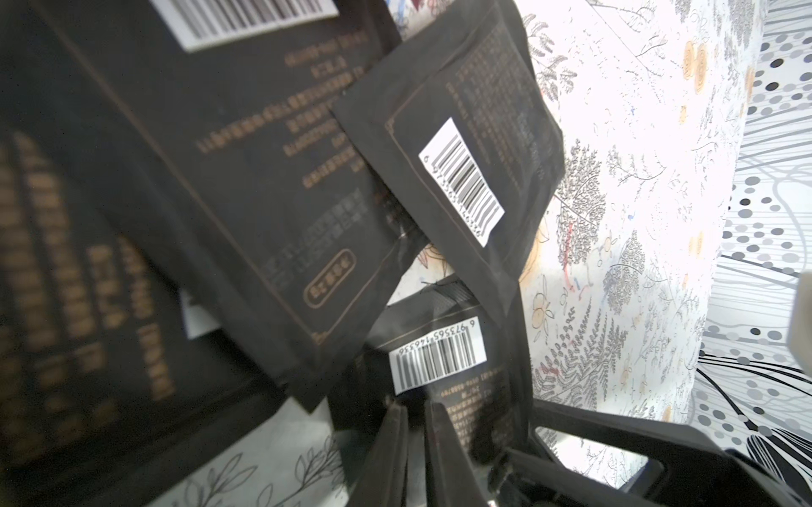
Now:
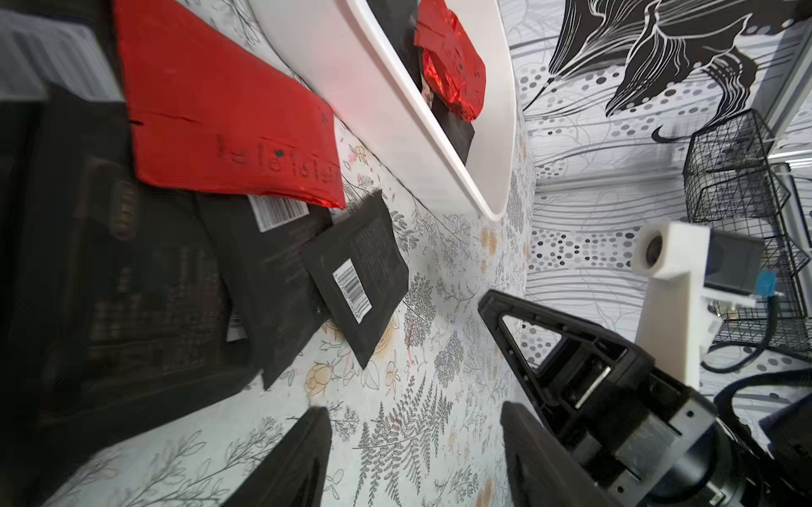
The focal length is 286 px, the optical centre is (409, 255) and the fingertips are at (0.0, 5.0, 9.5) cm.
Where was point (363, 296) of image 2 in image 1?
[486, 193]
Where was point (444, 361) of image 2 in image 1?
[618, 278]
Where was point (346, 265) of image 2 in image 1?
[444, 135]
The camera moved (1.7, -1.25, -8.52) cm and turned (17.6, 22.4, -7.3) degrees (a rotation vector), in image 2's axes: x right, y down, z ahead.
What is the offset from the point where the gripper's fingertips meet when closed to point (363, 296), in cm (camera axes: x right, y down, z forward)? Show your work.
Same point in image 1: (486, 193)
Lens distortion: small
Without the rotation = (486, 193) rotated by (-17.6, -22.4, 7.3) degrees = (373, 286)
Disparity in x = 373 - 363 = 10 px
Pixels from centre = 373 - 409 = -36 px
Depth = (focal length * move right - pixels from centre * move ahead) / disparity = (286 * 1.7 - (-36) * (-8.52)) / 10 = (486.2 - 306.72) / 10 = 179.48 / 10 = 17.9 cm
Right of the camera: about -2.9 cm
Down from the camera: about 2.4 cm
Offset = (right, down, depth) - fingertips = (-2.9, 2.4, 17.9) - (0.0, 5.0, 9.5) = (-2.9, -2.6, 8.4) cm
Between the fingers? no
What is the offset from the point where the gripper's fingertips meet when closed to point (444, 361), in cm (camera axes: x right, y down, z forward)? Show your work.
Same point in image 1: (618, 278)
Lens distortion: small
Without the rotation = (618, 278) rotated by (-17.6, -22.4, 7.3) degrees = (479, 378)
Disparity in x = 479 - 444 = 35 px
Pixels from centre = 479 - 409 = 70 px
Depth = (focal length * move right - pixels from centre * move ahead) / disparity = (286 * 1.7 - 70 * (-8.52)) / 35 = (486.2 - (-596.4)) / 35 = 1082.6 / 35 = 30.9 cm
Right of the camera: about 3.8 cm
Down from the camera: about 10.8 cm
Offset = (right, down, depth) - fingertips = (3.8, 10.8, 30.9) - (0.0, 5.0, 9.5) = (3.8, 5.8, 21.4) cm
Between the fingers? no
